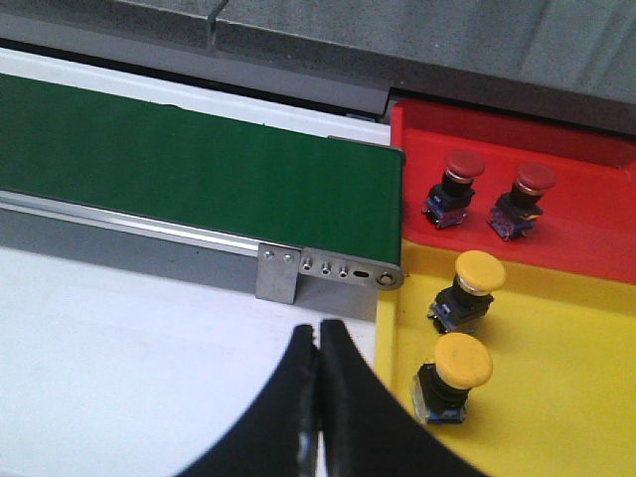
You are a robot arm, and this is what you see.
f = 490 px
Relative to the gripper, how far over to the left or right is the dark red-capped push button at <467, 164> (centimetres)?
My estimate is 13.7 centimetres to the right.
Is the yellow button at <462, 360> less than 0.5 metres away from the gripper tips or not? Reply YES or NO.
YES.
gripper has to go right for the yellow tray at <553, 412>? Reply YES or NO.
YES.
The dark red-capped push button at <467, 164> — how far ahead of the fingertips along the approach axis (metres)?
0.353 metres ahead.
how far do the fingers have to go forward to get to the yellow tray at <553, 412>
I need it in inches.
About 8.1 inches.
